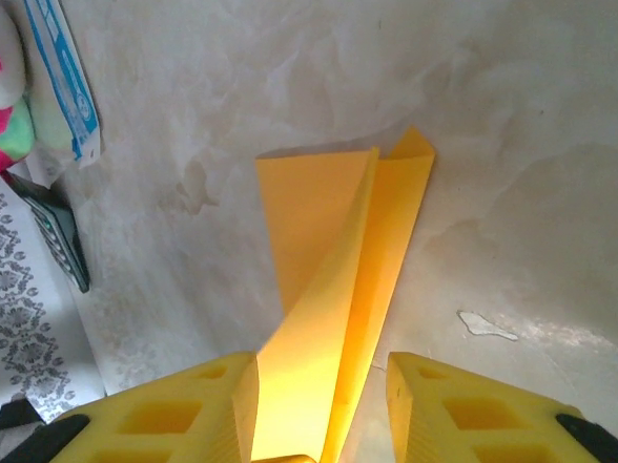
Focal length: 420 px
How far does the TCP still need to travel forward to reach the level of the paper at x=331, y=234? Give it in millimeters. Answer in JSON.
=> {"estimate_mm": 63}
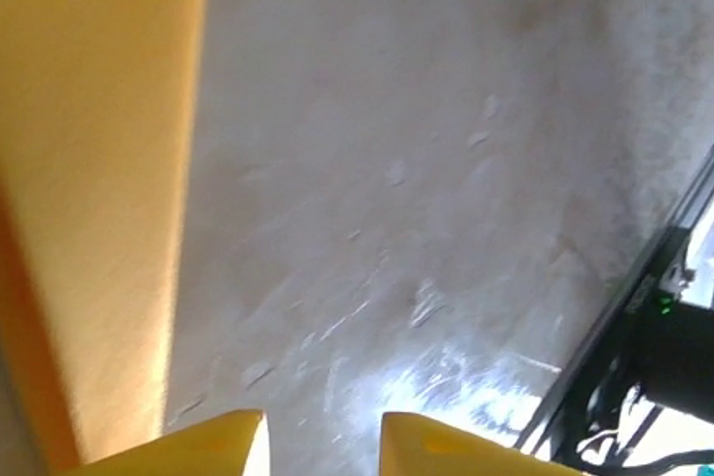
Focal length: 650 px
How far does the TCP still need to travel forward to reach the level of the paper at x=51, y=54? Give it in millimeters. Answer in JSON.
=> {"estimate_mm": 11}
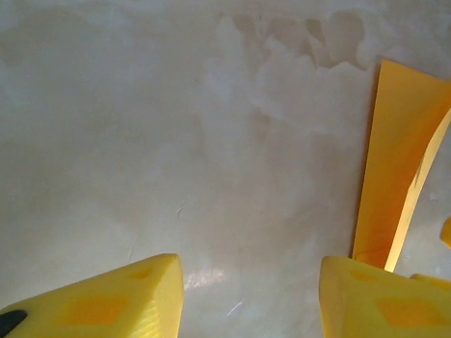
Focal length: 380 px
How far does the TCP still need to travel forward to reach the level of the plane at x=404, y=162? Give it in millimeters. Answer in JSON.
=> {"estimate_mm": 113}
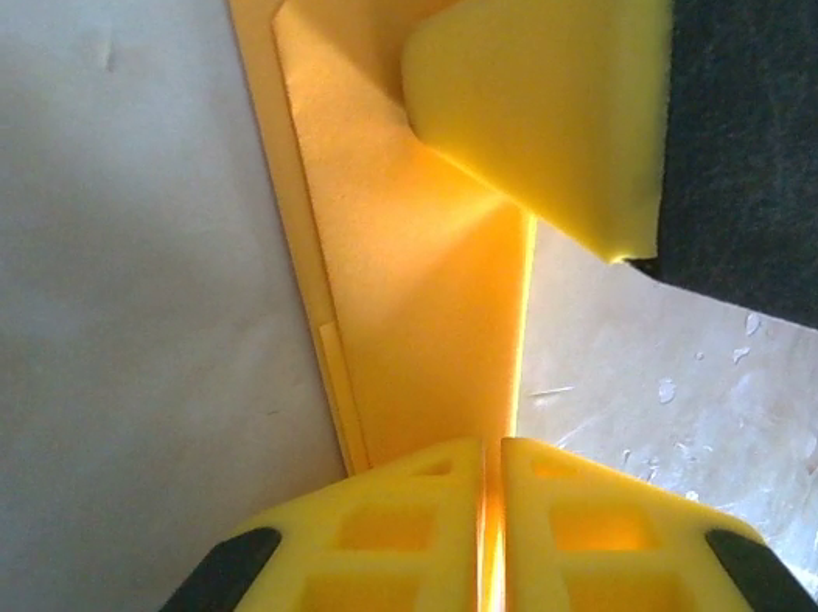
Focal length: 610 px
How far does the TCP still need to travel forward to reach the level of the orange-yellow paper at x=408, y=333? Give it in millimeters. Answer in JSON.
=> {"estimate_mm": 6}
